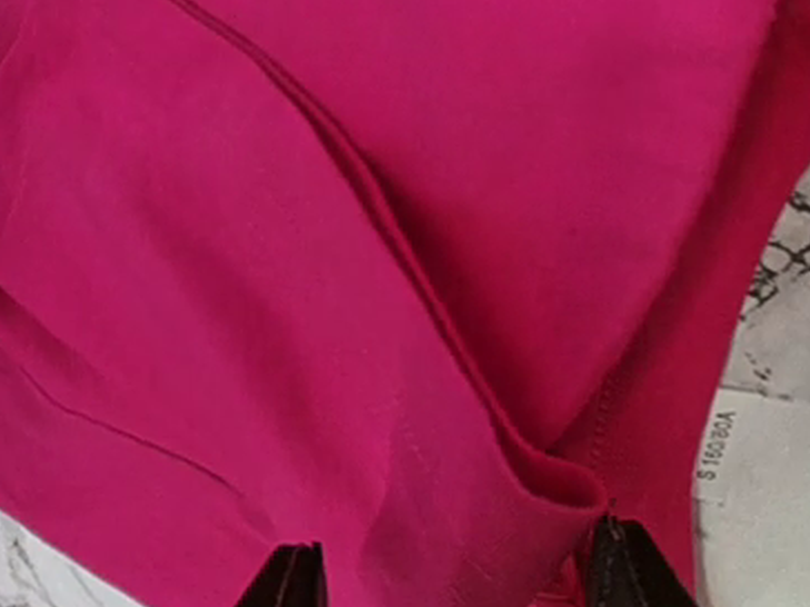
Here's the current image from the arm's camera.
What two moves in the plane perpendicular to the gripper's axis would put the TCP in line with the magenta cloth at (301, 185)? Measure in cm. The gripper should go 2.4 cm to the left and 2.7 cm up.
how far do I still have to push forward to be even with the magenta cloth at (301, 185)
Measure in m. 0.066 m along the approach axis.
